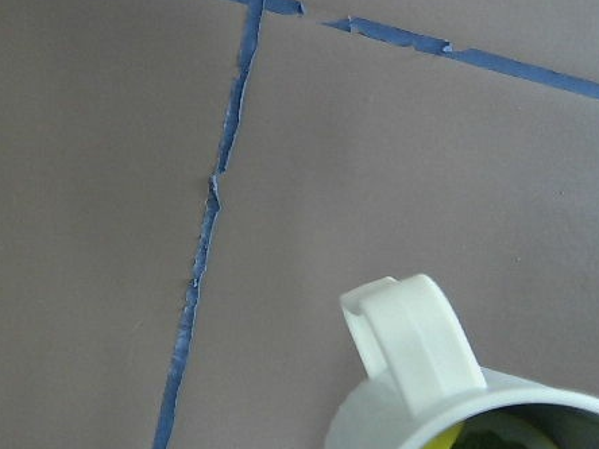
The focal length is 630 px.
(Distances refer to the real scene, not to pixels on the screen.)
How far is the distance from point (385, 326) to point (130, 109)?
0.238 metres

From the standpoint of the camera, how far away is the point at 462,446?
0.195m

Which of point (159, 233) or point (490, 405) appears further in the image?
point (159, 233)

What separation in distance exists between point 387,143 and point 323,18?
8.7cm

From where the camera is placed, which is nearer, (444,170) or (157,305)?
(157,305)

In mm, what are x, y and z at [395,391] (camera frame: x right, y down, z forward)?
(27, 47, 177)

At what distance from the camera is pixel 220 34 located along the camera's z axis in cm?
35.6

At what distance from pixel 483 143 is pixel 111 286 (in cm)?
25.1

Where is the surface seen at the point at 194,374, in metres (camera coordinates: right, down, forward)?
(-0.065, 0.093, 0.395)

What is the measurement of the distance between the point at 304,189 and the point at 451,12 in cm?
14.3

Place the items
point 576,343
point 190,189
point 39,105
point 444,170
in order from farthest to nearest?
point 576,343 → point 444,170 → point 190,189 → point 39,105

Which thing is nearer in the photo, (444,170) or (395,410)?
(395,410)

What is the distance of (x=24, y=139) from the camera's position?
1.125 feet

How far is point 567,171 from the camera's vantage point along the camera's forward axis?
429mm

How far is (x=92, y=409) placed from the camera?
384mm

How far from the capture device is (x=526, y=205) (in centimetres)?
42.7

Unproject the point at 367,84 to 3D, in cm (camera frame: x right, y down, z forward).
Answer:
(4.2, -8.6, 38.3)

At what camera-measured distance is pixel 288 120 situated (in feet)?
1.233

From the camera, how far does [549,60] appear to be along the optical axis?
1.341 ft

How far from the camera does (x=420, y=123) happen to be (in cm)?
39.7

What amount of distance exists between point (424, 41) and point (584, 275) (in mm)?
206

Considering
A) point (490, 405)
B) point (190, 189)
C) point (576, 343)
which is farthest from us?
point (576, 343)

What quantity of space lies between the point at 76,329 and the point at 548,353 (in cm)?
32.4
